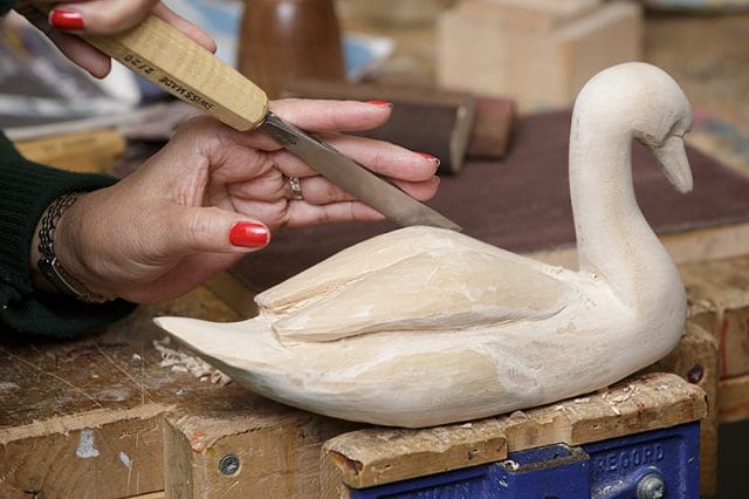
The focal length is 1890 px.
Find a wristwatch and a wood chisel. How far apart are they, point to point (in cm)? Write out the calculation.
Wristwatch: pixel (52, 259), depth ≈ 96.4 cm
Wood chisel: pixel (252, 113), depth ≈ 88.3 cm
Gap across the image ≈ 12.7 cm
Depth gap = 96.4 - 88.3 = 8.1 cm
Total distance = √(gap across the image² + depth gap²) = √(12.7² + 8.1²) = 15.1 cm
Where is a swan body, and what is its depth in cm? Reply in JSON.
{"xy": [480, 293], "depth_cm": 84.5}
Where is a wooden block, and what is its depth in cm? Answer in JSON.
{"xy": [507, 433], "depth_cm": 85.1}
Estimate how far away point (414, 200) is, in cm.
92.8
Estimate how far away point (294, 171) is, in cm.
95.3
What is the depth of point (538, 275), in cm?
87.0
